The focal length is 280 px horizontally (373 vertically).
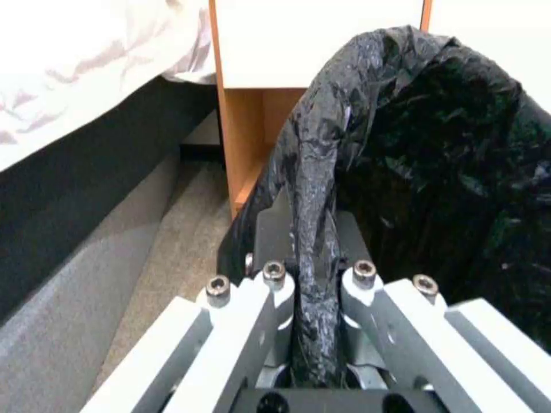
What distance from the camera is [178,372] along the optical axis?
0.071m

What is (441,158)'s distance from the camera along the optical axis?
0.194 m

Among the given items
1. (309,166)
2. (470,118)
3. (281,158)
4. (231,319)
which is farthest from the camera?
(470,118)

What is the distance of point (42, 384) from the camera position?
0.331 metres

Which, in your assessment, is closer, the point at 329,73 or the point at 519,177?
the point at 329,73

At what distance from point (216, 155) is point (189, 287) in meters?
0.511

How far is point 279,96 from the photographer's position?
894mm

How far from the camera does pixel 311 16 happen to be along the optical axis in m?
0.478

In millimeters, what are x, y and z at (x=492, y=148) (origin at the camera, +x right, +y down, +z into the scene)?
(146, -28, 186)

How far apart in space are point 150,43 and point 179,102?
0.763 feet

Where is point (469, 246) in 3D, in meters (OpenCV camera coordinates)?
(0.150, 0.024, 0.214)

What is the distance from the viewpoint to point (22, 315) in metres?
0.301

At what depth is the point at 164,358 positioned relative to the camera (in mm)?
68

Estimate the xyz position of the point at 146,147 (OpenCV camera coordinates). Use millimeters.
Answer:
(-227, -76, 496)

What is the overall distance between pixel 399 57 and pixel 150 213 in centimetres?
65.2

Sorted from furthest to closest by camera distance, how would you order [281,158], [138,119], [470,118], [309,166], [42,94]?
1. [138,119]
2. [42,94]
3. [470,118]
4. [281,158]
5. [309,166]

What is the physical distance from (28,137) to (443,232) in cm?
35.4

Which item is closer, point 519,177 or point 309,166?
point 309,166

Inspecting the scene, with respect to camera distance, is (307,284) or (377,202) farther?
(377,202)

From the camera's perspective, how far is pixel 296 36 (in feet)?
1.632

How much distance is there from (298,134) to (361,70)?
0.037 meters

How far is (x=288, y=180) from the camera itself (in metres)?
0.130

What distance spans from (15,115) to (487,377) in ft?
1.051
